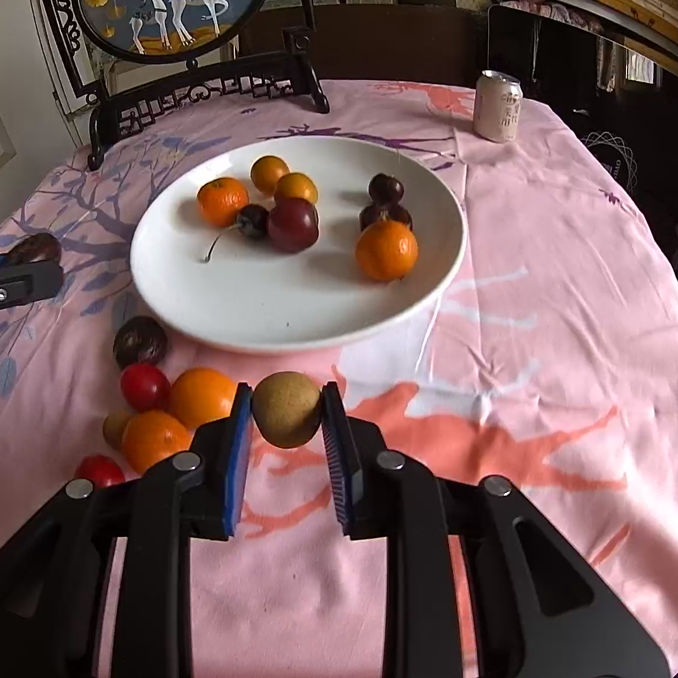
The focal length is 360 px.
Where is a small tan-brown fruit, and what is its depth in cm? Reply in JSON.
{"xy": [286, 409], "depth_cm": 11.0}
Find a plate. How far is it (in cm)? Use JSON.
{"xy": [305, 325], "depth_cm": 22.1}
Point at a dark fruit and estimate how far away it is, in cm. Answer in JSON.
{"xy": [140, 340], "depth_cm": 21.6}
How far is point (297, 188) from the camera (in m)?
0.27
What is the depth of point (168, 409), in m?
0.19
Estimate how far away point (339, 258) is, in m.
0.26
